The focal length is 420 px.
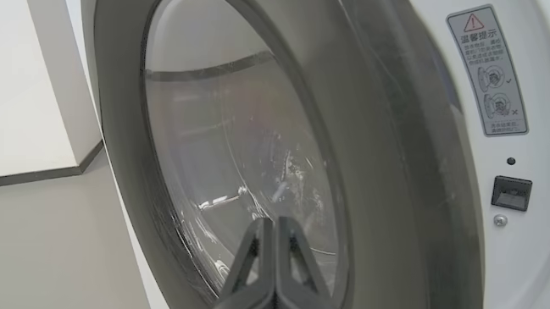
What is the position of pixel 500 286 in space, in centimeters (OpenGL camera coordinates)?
(17.3, -10.2, -31.3)

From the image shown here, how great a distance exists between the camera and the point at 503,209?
0.297m

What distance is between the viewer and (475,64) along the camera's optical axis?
28.3cm

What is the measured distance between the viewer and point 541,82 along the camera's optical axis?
0.260 m

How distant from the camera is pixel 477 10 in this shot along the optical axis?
272 millimetres

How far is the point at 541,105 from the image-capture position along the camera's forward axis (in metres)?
0.264

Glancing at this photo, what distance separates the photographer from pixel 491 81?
0.280 m

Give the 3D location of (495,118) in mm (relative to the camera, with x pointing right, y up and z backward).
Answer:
(147, 24, -285)

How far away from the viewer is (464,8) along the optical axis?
0.277 metres

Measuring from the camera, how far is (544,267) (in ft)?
0.938

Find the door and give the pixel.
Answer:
(381, 196)
